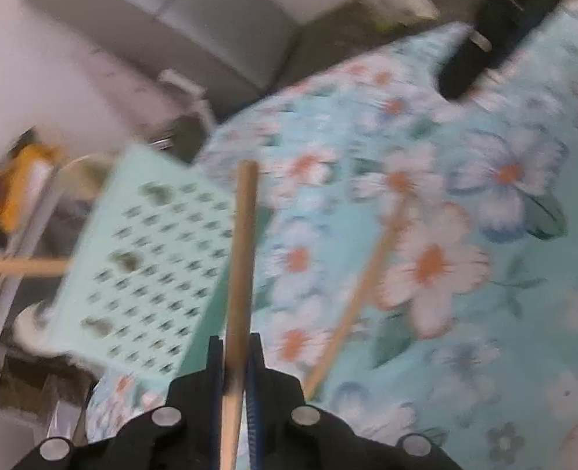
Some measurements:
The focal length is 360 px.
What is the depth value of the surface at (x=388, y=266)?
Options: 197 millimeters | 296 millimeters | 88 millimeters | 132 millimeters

197 millimeters

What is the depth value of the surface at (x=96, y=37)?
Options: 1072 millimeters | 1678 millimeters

1678 millimeters

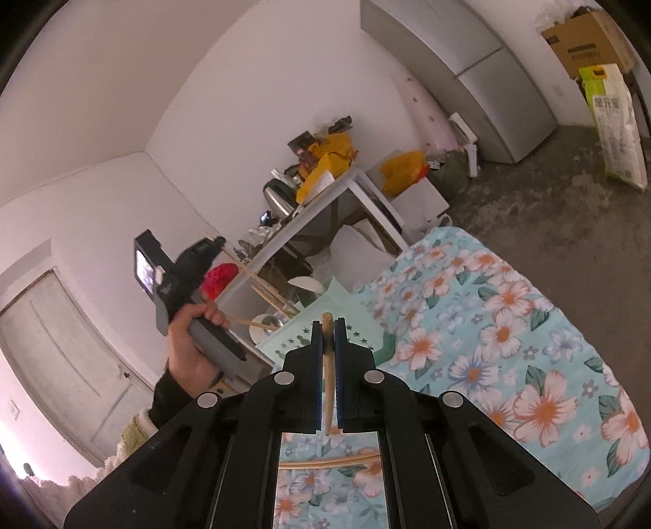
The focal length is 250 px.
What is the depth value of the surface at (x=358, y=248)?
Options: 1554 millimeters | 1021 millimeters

1554 millimeters

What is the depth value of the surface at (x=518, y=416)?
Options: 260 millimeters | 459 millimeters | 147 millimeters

147 millimeters

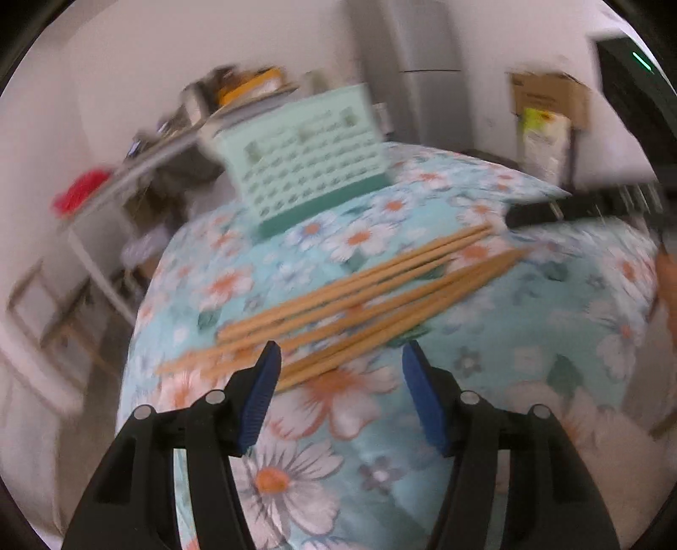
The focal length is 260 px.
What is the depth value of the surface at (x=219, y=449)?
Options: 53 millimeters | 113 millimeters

53 millimeters

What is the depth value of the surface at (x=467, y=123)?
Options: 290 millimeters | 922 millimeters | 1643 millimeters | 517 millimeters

1643 millimeters

